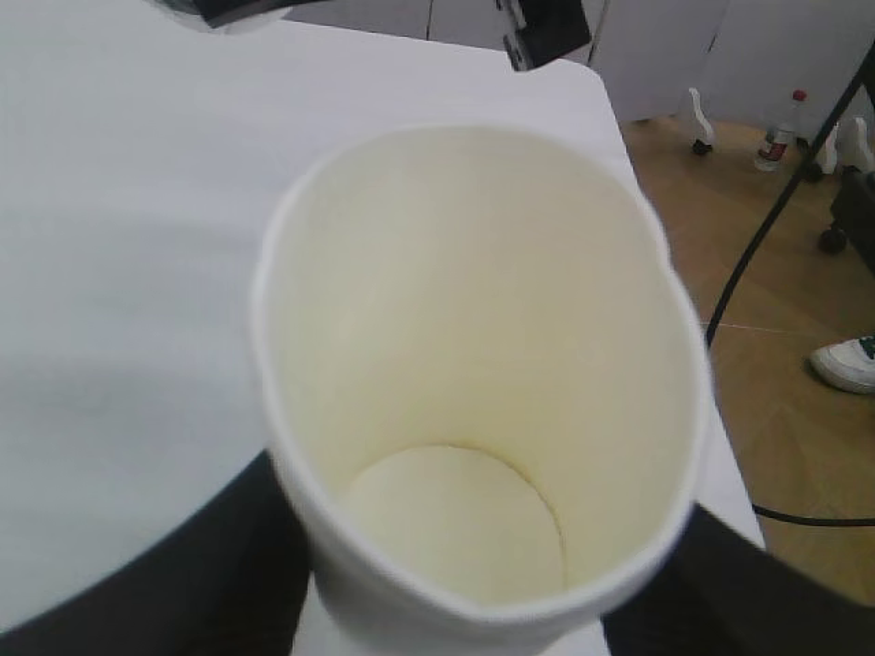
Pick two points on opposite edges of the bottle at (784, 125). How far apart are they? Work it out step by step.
Actual size ≈ 24.2 cm
Edge pixels: (761, 170), (803, 90)
Apparent size = √((803 - 761)² + (170 - 90)²) = 90 px
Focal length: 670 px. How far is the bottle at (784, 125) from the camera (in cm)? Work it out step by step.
Depth = focal length · actual size / apparent size = 670 · 24.2 / 90 = 180.2 cm
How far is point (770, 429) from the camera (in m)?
1.159
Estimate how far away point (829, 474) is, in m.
1.102
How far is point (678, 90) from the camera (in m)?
1.892
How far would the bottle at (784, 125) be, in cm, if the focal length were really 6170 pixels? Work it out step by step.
Depth = focal length · actual size / apparent size = 6170 · 24.2 / 90 = 1659.0 cm
